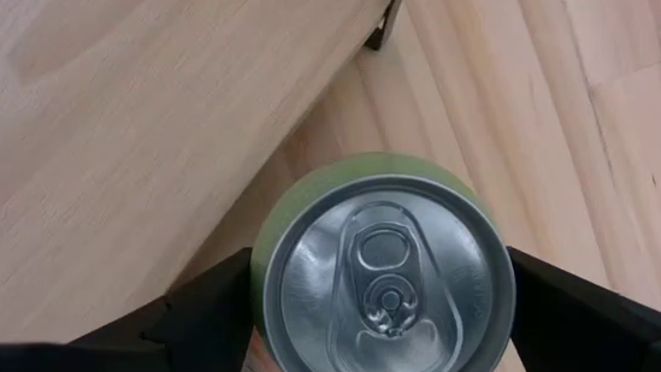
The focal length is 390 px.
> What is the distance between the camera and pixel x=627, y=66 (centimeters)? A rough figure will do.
21
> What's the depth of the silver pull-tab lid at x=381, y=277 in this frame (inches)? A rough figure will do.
3
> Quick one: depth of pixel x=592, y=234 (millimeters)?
208
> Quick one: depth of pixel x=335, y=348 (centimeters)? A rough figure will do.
8
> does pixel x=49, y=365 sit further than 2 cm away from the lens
Yes.
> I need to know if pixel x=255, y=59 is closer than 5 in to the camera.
No.
